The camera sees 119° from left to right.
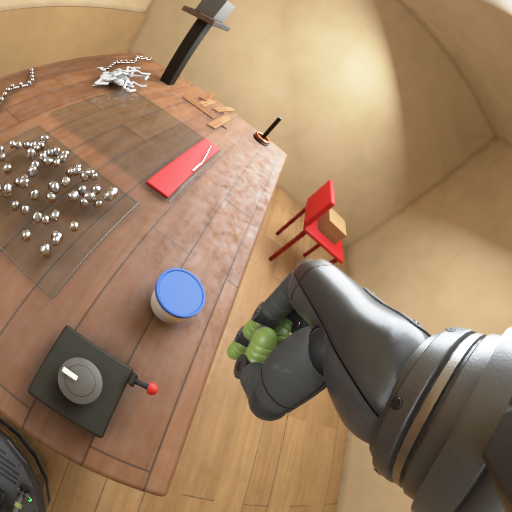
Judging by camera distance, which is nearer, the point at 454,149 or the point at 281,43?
the point at 281,43

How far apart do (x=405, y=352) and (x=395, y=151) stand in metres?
2.838

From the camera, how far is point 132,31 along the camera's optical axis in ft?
5.540

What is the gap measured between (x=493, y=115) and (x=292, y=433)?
3412 mm

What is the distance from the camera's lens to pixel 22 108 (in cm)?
44.1

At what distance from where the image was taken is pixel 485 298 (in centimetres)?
121.8

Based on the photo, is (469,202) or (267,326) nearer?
(267,326)

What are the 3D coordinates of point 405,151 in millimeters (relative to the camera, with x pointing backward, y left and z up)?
(-2163, -1623, 1134)

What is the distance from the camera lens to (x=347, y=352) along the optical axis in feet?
0.244

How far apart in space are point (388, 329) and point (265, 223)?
223.4 cm

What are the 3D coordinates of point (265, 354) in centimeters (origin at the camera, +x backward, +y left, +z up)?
(-14.1, -0.6, -6.0)

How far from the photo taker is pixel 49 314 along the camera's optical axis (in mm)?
337

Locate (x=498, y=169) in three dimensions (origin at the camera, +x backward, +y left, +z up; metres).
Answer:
(-1.496, -2.436, 0.869)

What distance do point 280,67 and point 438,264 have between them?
2.391 meters

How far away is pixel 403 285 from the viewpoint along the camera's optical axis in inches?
80.02

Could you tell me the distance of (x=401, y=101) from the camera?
1.830 meters

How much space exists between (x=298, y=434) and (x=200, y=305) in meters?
1.397

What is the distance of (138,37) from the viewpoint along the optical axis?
180.9cm

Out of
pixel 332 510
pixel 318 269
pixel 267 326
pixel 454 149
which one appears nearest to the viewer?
pixel 318 269

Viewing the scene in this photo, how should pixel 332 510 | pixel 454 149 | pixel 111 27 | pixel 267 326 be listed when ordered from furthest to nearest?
pixel 454 149, pixel 111 27, pixel 332 510, pixel 267 326

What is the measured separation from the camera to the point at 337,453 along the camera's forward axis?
4.473ft

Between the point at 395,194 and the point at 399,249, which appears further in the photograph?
the point at 395,194

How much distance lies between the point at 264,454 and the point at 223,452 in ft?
0.898
